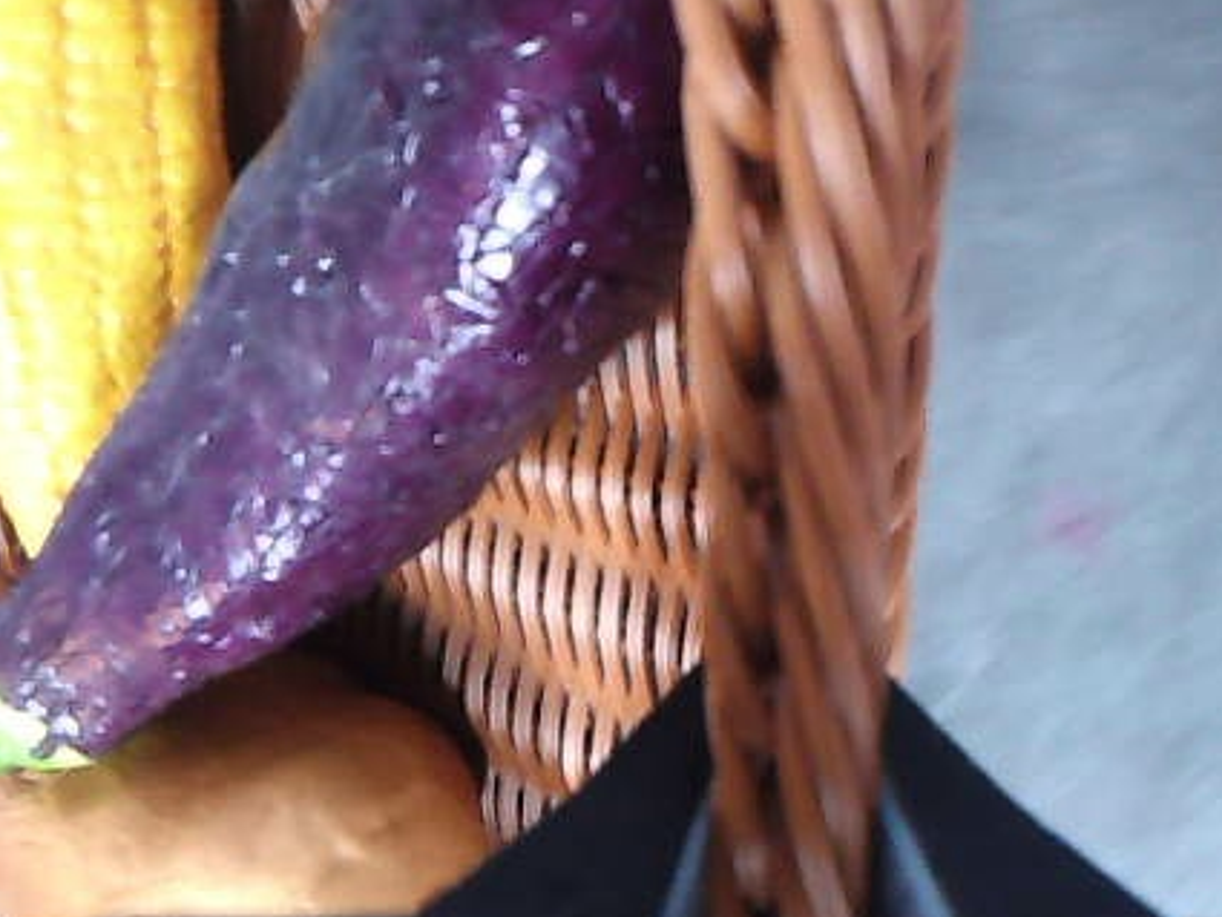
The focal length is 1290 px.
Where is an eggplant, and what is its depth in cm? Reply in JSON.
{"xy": [455, 222], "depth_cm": 11.8}
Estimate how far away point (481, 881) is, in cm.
8.3
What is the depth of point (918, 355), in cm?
9.9
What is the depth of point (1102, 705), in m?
0.213
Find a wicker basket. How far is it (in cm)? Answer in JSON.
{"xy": [757, 429], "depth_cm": 9.4}
